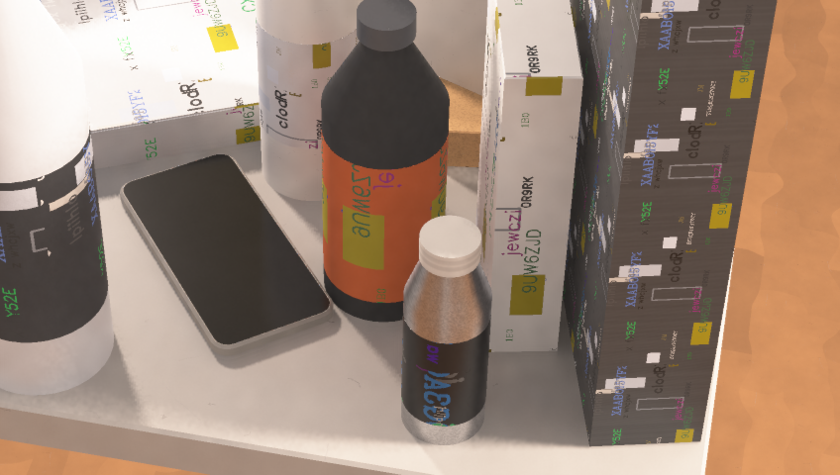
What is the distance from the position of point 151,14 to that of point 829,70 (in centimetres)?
167.2

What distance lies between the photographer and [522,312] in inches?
43.39

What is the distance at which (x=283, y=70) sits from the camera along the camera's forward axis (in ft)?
3.76

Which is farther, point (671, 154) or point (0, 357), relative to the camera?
point (0, 357)

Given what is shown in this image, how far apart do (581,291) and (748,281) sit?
1.45 metres

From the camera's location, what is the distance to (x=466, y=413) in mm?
1062

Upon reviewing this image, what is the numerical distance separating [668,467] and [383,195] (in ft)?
0.66

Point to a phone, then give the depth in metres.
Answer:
(226,254), 1.162 metres

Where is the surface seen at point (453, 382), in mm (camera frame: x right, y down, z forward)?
(17, 73, 1042)

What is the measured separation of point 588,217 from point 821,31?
6.193ft

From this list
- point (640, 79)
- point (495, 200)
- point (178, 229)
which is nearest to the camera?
point (640, 79)

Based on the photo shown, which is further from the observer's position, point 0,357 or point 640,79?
point 0,357

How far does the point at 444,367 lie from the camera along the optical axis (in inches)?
40.70

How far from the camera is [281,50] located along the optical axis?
1136 mm

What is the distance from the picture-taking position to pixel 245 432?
3.536 ft

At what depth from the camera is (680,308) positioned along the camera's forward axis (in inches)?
39.72

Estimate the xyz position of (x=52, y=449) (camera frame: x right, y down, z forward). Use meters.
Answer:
(-0.402, 0.233, 2.283)

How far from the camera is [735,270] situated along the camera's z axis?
2.51 metres
